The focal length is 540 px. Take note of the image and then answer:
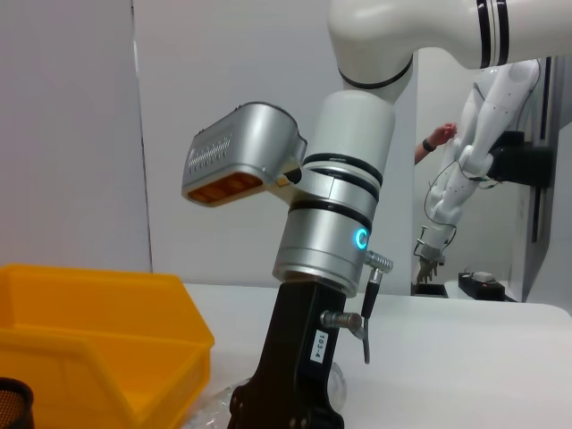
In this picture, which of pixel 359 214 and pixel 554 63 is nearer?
pixel 359 214

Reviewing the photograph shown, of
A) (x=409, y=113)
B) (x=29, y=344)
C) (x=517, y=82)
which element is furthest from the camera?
(x=517, y=82)

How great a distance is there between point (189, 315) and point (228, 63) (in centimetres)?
40.6

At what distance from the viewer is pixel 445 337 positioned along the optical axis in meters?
0.643

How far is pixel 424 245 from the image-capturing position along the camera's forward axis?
201.2 cm

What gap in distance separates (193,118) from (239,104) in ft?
0.235

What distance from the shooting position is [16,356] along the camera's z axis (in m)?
0.396

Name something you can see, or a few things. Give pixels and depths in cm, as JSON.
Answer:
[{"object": "yellow bin", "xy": [90, 332], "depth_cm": 53.2}]

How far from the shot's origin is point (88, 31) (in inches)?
26.67

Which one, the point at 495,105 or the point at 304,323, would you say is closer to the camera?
the point at 304,323

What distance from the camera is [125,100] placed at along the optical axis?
77.0 centimetres

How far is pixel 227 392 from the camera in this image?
16.82 inches

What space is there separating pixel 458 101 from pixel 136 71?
6.400ft

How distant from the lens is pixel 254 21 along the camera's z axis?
0.750 metres

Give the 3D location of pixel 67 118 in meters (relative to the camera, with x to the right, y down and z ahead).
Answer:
(-0.248, -0.115, 0.641)

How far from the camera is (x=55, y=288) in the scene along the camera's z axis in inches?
20.90

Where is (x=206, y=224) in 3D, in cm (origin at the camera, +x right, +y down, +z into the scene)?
(-11.3, 1.2, 82.8)

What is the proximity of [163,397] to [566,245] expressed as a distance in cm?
179.4
